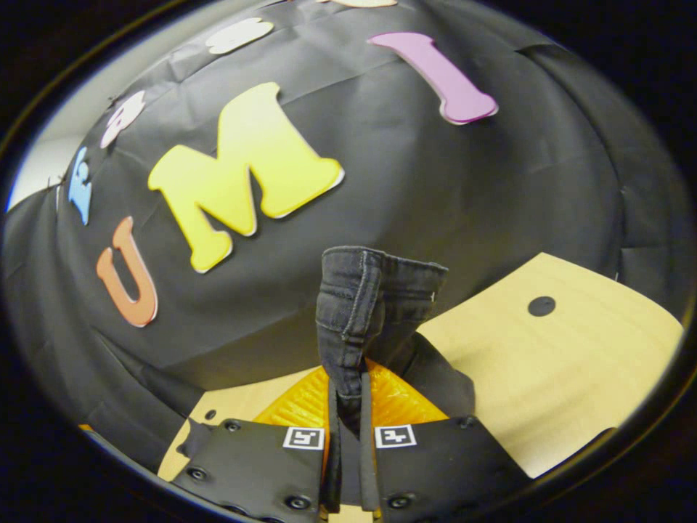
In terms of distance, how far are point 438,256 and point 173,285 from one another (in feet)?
1.945

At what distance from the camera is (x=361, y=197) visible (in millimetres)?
373

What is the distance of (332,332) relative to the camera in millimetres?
106

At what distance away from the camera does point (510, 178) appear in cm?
37.5

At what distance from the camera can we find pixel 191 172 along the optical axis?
0.363 m

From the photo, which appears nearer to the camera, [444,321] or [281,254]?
[281,254]

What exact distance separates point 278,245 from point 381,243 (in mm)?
183

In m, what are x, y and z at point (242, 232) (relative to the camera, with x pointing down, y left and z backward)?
(-0.062, 0.197, -0.397)

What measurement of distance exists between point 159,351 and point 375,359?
0.721 metres

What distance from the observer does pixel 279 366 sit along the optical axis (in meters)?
0.531

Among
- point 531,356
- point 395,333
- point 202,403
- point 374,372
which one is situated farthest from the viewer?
point 202,403

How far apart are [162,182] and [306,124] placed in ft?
1.147

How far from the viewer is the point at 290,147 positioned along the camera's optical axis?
0.351 metres

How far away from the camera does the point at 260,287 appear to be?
0.429m

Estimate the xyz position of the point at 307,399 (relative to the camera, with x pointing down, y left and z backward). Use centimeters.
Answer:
(7.2, 1.9, -8.8)

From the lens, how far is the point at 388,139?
34.0cm

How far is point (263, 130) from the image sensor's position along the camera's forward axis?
34.2cm

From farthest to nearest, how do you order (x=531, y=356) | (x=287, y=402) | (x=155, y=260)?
1. (x=155, y=260)
2. (x=531, y=356)
3. (x=287, y=402)

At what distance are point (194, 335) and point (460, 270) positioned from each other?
25.74 inches

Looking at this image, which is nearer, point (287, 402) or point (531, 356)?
point (287, 402)

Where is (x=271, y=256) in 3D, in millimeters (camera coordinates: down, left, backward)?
(-12, 141, -408)

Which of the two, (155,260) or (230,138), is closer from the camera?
(230,138)

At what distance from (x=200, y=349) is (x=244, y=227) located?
0.390 m
